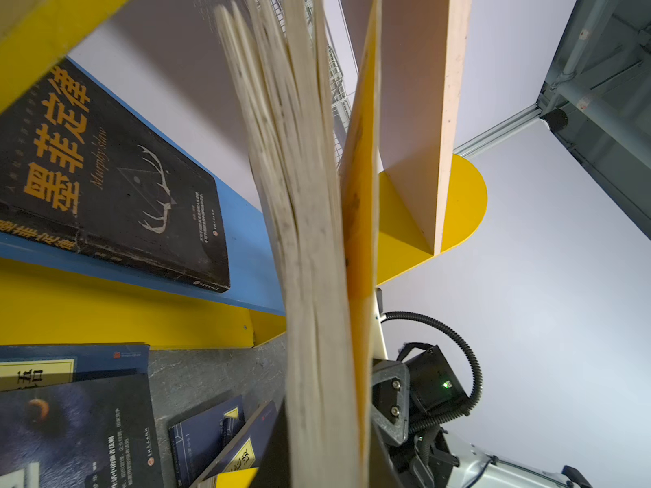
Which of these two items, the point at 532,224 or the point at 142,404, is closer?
the point at 142,404

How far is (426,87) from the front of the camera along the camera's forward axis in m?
0.20

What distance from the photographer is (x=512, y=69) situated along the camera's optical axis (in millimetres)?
742

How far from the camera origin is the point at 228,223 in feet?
1.28

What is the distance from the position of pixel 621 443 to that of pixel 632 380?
0.14 meters

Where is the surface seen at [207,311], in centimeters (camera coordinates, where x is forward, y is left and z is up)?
(47.5, 20.7, -11.1)

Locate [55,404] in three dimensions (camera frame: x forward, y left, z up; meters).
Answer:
(0.219, 0.223, -0.124)

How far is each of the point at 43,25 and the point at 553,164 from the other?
3.584ft

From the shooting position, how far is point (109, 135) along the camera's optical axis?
0.708 ft

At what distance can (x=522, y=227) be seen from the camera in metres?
0.81

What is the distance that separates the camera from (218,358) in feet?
1.52

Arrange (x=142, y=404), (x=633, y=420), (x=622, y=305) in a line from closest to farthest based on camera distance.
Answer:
(x=142, y=404)
(x=633, y=420)
(x=622, y=305)

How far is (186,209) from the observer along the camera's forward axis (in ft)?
0.89

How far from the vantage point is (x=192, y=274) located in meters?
0.25

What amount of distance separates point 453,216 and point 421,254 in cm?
8.6

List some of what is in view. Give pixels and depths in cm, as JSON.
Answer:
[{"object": "black book", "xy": [91, 177], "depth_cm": 18.6}]

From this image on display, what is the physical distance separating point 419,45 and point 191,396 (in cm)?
45.1

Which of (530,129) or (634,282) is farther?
(530,129)
